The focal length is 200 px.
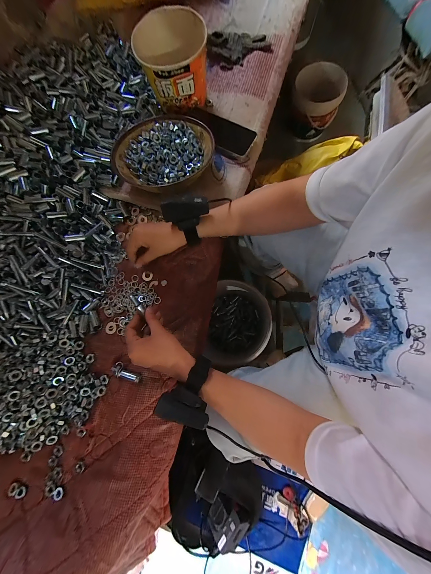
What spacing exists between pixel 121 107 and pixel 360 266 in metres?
0.610

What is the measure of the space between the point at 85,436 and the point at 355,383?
1.414 ft

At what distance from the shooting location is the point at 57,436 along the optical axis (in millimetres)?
352

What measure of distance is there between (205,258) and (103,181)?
10.51 inches

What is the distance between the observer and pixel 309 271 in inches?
17.49

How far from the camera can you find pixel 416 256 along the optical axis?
0.193m

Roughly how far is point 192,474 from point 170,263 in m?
0.593

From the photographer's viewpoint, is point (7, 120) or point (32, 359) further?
point (7, 120)

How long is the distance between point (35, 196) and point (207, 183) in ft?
1.089

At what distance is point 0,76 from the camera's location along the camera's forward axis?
0.435m

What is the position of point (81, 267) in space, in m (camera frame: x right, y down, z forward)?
(-0.260, -0.037, 0.394)

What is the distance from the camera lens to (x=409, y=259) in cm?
19.8

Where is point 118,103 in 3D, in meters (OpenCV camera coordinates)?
(-0.229, -0.435, 0.480)

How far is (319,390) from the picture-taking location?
0.352 meters

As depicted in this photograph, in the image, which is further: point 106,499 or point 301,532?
point 301,532

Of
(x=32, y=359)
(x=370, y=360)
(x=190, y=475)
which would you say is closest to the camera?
(x=370, y=360)

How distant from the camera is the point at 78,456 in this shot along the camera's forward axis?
0.343 metres

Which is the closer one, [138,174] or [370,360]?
[370,360]

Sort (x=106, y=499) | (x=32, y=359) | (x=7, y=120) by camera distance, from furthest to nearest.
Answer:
(x=7, y=120)
(x=32, y=359)
(x=106, y=499)

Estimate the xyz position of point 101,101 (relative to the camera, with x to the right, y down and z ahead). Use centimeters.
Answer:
(-25.5, -41.7, 45.6)

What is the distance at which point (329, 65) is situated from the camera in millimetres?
819

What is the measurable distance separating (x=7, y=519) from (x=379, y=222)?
0.683 meters

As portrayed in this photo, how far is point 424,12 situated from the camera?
66.9 centimetres
